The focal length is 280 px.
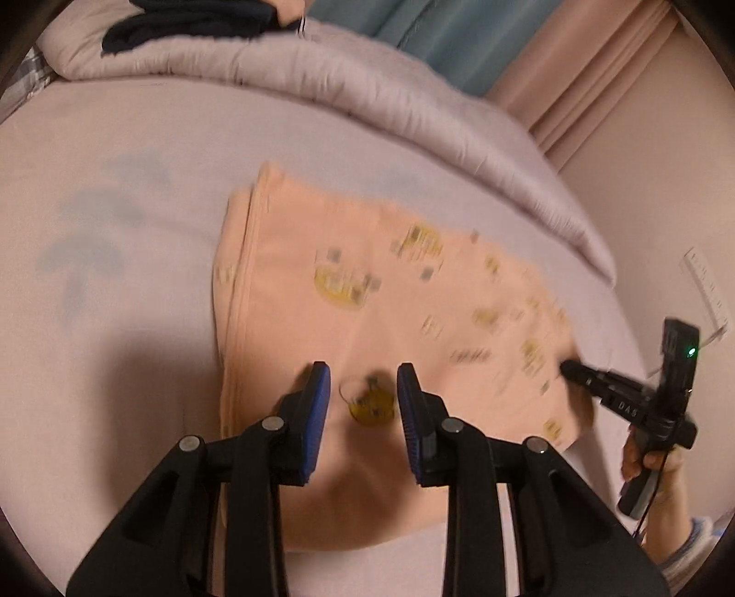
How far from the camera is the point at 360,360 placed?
0.457ft

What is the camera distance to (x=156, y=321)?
0.107 meters

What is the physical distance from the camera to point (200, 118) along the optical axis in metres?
0.204

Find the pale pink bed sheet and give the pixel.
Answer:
(115, 321)

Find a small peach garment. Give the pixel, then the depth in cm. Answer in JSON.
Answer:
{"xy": [367, 299], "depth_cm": 16.4}

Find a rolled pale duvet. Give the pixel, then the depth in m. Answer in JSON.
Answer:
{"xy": [367, 92], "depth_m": 0.317}

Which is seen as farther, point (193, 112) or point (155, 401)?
point (193, 112)

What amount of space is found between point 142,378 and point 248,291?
0.068 meters

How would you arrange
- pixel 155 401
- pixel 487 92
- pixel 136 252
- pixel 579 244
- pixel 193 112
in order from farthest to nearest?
pixel 487 92 → pixel 579 244 → pixel 193 112 → pixel 136 252 → pixel 155 401

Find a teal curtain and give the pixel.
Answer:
(459, 36)

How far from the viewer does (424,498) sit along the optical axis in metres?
0.110

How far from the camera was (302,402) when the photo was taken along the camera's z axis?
88 millimetres

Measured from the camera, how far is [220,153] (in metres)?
0.190

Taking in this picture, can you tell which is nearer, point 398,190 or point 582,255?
point 398,190

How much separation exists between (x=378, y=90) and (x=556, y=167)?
145.9 cm

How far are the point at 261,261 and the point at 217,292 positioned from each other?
3.0 cm

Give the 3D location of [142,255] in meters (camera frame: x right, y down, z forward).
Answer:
(-0.125, -0.024, 0.117)

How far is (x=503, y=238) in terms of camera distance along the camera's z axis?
1.174 ft

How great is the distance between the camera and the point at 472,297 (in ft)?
0.713

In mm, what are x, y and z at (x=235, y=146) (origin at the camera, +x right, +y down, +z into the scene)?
(-118, -136, 205)

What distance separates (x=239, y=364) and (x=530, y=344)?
229mm
